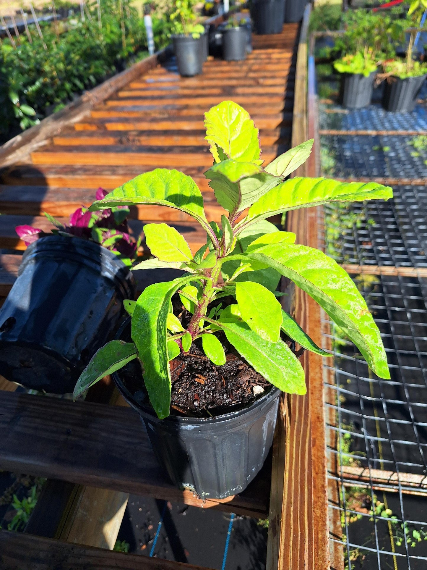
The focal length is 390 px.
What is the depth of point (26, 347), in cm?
57.1
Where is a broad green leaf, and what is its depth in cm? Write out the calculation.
Location: (329, 295)
Edges: (277, 243), (389, 373)
Size in pixels = sqrt((389 - 277)^2 + (373 - 243)^2) = 172 px
Actual size: about 14.3 cm
Depth = focal length * actual size / size in pixels = 390 * 14.3 / 172 = 32.4 cm
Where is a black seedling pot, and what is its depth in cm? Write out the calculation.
Location: (210, 443)
Edges: (118, 388), (266, 455)
Size in pixels = sqrt((266 - 118)^2 + (455 - 388)^2) = 162 px
Actual size: about 18.7 cm
Depth = focal length * actual size / size in pixels = 390 * 18.7 / 162 = 45.0 cm
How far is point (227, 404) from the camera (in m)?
0.423
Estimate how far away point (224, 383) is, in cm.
44.2
